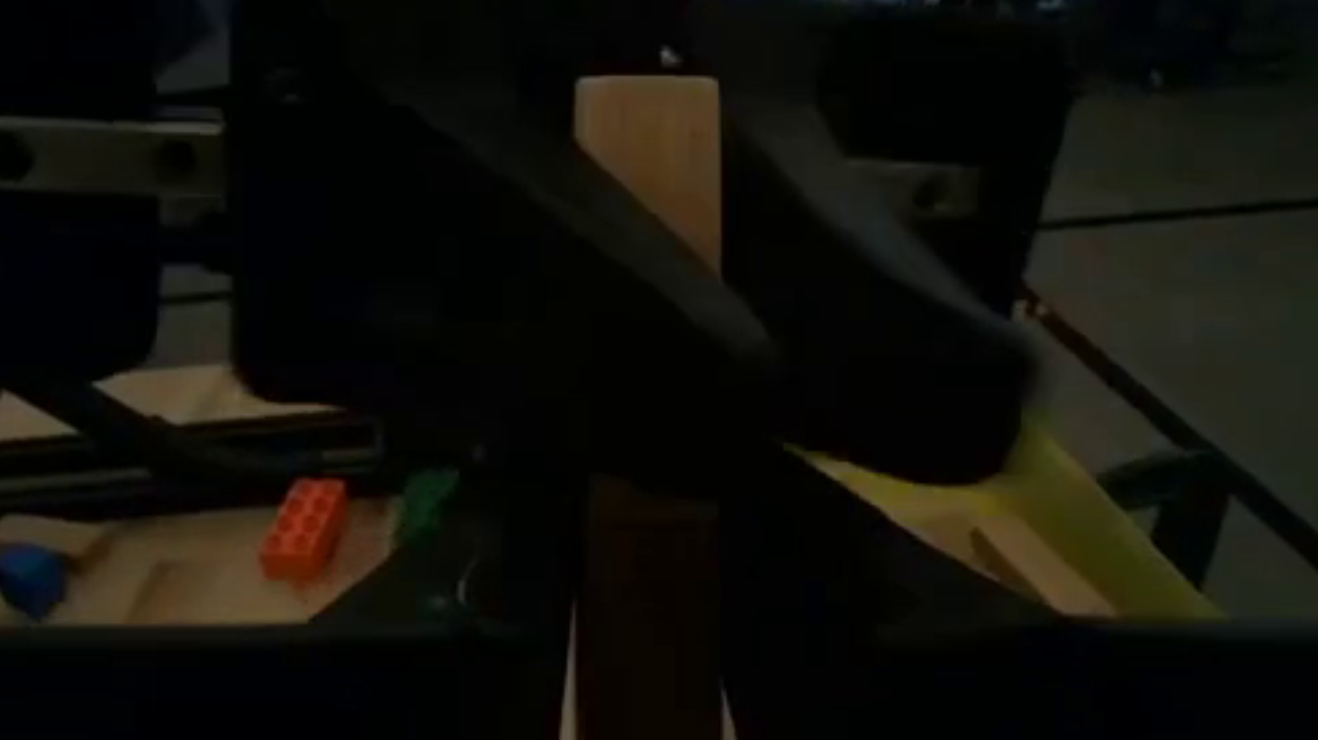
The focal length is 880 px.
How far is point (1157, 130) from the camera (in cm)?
349.9
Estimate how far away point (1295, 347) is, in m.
2.075
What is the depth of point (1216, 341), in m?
2.125
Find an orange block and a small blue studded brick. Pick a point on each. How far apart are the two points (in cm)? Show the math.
Orange block: pixel (309, 527), depth ≈ 51.6 cm
Small blue studded brick: pixel (25, 568), depth ≈ 48.3 cm
Offset in the image plane ≈ 15.0 cm
Depth offset = 51.6 - 48.3 = 3.3 cm
Distance = √(offset in the image plane² + depth offset²) = √(15.0² + 3.3²) = 15.4 cm
